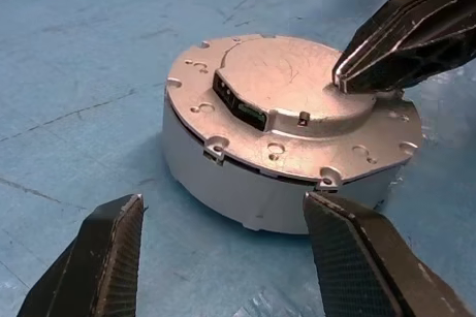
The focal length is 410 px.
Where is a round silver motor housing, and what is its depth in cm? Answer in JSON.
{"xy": [262, 132], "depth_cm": 13.5}
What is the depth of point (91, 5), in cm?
28.6
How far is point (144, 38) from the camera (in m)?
0.257
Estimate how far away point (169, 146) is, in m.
0.150
